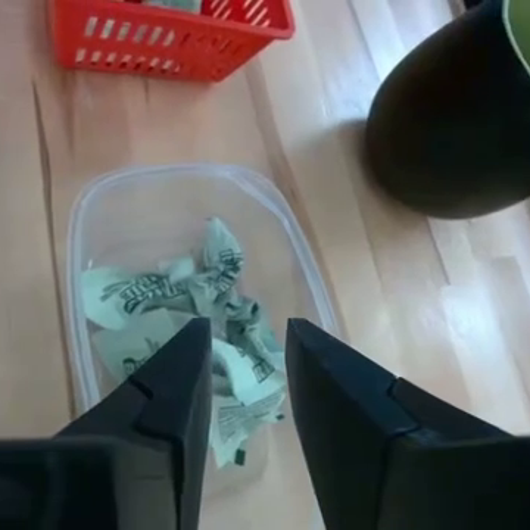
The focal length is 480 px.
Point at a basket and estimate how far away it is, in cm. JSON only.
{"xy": [122, 37], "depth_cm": 21.0}
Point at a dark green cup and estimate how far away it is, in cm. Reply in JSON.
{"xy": [502, 103], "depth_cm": 21.1}
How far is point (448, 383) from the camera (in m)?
0.269
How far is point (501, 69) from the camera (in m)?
0.208
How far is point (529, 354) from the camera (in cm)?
30.4
